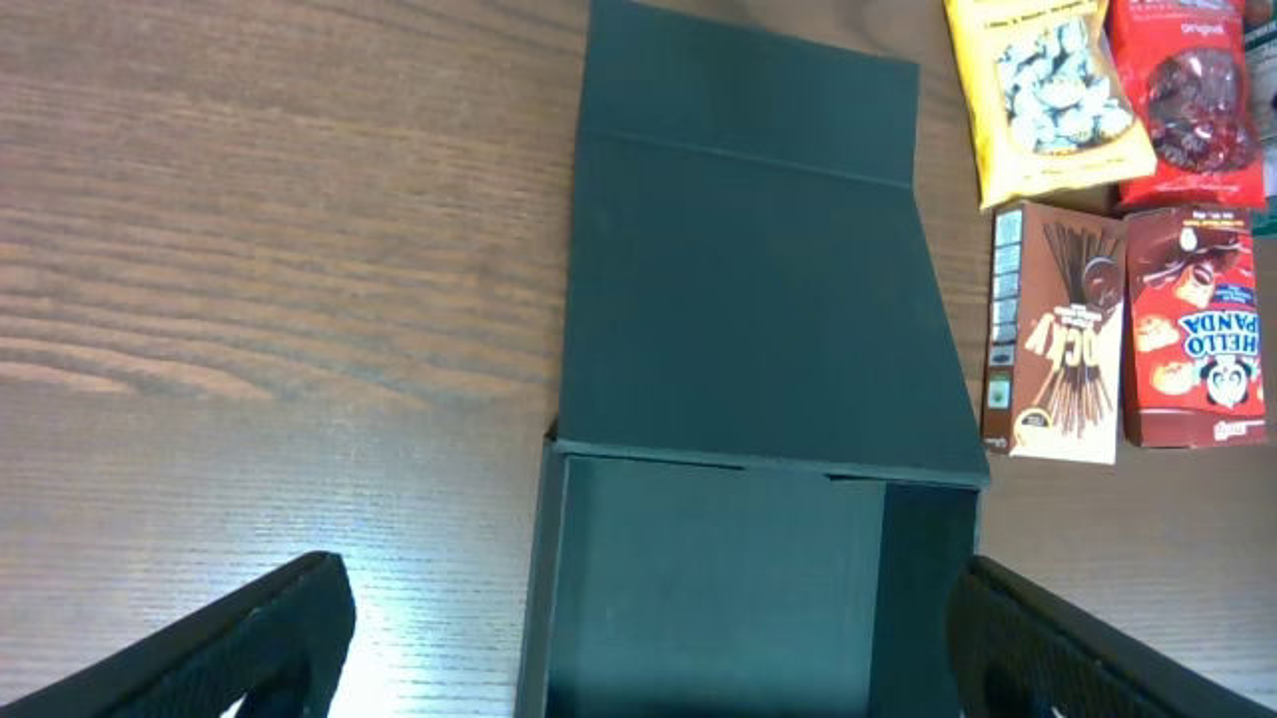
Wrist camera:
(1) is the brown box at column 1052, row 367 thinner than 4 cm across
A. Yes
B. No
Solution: B.
